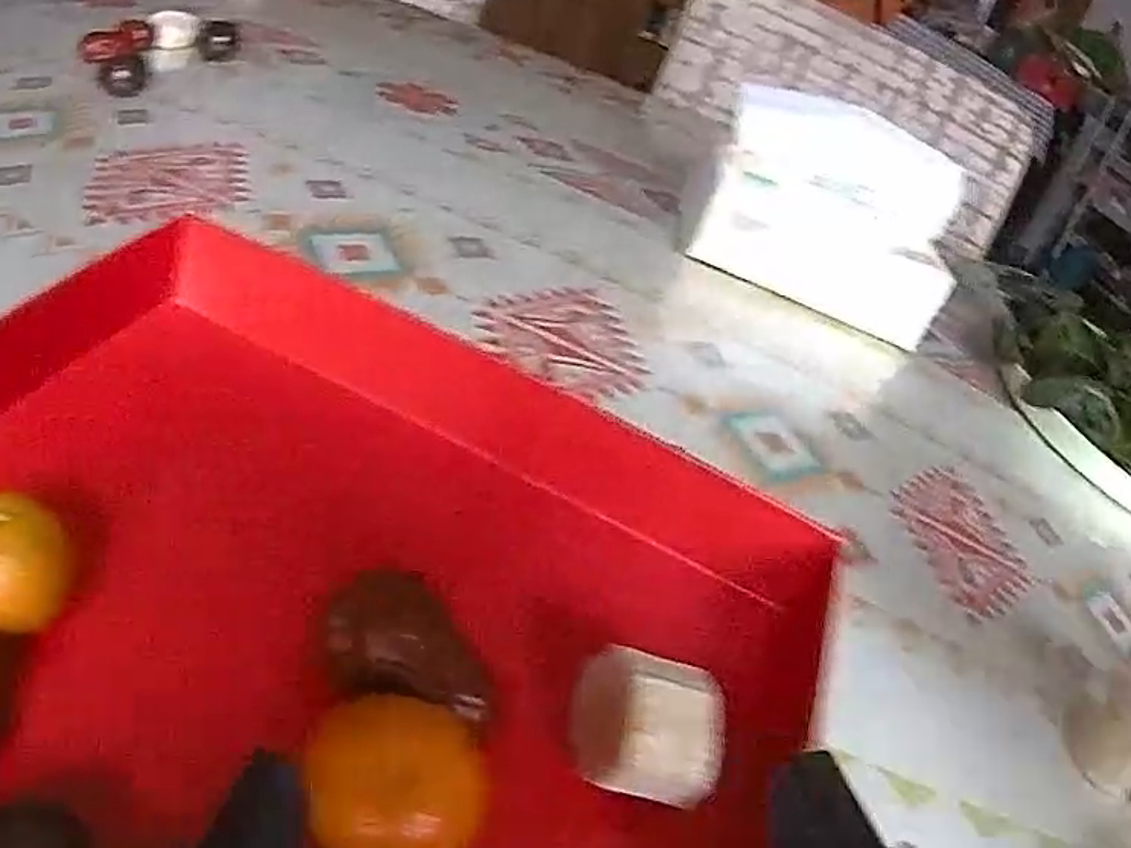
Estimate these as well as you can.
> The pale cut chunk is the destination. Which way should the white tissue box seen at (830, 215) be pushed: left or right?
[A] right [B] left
B
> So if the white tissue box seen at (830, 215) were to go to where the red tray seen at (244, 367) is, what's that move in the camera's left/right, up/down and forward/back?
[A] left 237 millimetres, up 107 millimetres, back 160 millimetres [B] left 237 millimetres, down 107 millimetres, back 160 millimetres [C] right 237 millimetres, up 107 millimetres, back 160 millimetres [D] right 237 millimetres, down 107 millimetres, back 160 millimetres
B
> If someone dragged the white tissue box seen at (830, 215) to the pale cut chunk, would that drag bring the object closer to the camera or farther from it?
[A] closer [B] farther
A
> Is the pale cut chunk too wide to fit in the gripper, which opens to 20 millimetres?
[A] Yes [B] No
A
